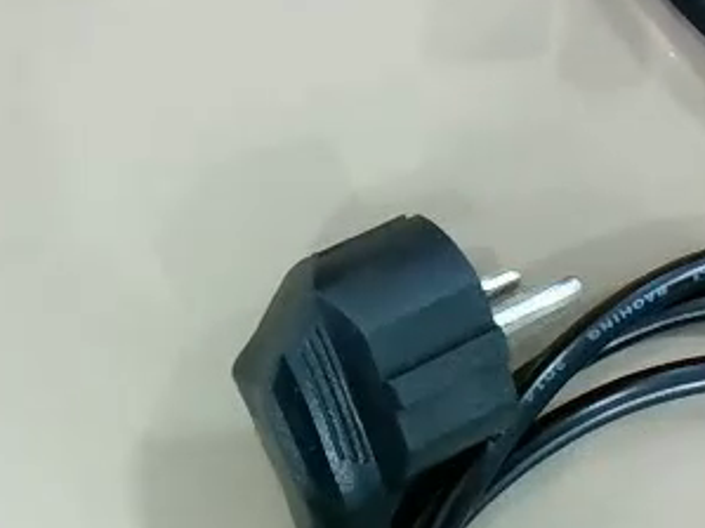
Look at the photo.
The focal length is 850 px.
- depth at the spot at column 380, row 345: 114 mm
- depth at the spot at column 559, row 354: 147 mm
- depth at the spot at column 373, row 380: 115 mm
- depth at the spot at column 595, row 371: 153 mm
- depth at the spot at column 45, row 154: 147 mm
